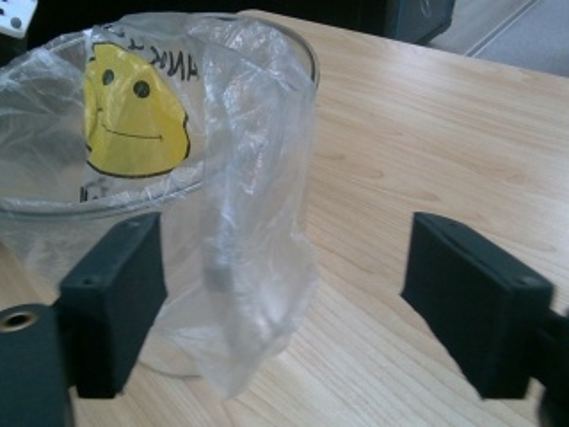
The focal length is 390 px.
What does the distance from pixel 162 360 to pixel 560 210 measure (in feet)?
1.01

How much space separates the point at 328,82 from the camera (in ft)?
1.54

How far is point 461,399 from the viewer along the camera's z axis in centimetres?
21.8

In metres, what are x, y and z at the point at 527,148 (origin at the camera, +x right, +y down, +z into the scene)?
(0.214, -0.058, 0.359)

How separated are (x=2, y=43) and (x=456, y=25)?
2.27 meters

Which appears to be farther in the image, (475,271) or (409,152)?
(409,152)

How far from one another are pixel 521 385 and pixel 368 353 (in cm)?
17.2

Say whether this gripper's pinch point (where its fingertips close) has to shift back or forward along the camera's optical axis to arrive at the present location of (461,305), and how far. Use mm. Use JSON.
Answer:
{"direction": "back", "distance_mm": 32}

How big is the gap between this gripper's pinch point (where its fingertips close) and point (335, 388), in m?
0.15

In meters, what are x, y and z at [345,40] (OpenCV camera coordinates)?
(0.085, -0.244, 0.550)

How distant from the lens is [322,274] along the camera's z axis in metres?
0.28

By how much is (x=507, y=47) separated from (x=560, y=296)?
6.538ft

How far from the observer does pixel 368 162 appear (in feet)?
1.19

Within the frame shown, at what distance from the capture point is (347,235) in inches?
11.94

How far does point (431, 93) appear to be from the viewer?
1.422ft

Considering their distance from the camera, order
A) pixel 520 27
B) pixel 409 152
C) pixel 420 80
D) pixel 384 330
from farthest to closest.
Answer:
pixel 520 27 > pixel 420 80 > pixel 409 152 > pixel 384 330

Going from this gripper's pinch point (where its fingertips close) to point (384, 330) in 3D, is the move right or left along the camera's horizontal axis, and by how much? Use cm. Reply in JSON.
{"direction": "right", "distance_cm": 6.3}

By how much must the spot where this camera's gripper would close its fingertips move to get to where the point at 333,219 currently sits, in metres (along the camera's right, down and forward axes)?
(0.039, -0.001, 0.203)

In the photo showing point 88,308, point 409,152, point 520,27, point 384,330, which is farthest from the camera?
point 520,27

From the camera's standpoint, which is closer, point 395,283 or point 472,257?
point 472,257

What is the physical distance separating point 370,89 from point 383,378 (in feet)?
1.07

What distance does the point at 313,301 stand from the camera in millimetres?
265

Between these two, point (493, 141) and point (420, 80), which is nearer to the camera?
point (493, 141)

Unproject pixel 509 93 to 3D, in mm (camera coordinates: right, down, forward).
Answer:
(235, -126, 423)

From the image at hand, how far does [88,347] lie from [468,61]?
52.7 centimetres

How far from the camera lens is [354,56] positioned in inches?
20.16

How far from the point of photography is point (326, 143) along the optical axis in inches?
15.18
